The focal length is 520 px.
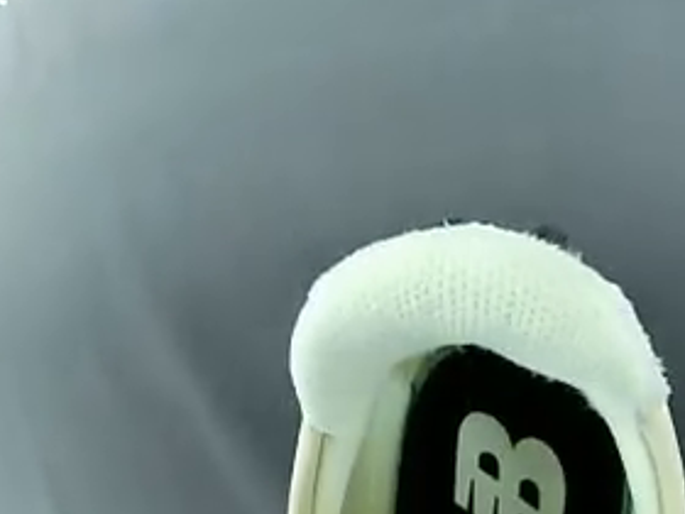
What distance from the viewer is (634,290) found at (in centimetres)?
14.7

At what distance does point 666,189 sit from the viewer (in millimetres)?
151

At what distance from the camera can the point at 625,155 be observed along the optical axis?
159 mm

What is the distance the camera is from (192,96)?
23.6 centimetres

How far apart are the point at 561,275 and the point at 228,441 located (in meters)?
0.154

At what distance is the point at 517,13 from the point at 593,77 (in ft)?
0.145

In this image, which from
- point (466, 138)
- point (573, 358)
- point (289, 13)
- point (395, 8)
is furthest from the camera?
point (289, 13)

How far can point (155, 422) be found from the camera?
0.650 feet

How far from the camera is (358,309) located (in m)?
0.073

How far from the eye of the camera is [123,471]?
200 millimetres

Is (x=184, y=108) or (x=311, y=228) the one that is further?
(x=184, y=108)

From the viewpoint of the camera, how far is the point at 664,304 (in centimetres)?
14.2

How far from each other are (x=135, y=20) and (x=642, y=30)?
274 mm

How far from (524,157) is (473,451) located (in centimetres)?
10.6

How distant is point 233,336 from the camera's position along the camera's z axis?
193mm

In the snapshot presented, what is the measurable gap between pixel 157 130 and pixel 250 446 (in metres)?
0.153

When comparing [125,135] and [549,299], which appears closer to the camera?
[549,299]

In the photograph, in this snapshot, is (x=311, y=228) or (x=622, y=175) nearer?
(x=622, y=175)

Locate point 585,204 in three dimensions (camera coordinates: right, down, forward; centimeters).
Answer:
(7.9, -2.0, 15.9)

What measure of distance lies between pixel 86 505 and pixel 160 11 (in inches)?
10.27

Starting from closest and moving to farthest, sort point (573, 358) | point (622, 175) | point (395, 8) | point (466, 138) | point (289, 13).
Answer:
1. point (573, 358)
2. point (622, 175)
3. point (466, 138)
4. point (395, 8)
5. point (289, 13)

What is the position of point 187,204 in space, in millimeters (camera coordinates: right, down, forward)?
(-68, -25, 218)

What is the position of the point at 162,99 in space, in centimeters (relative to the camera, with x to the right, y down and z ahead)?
(-9.5, -8.2, 24.4)
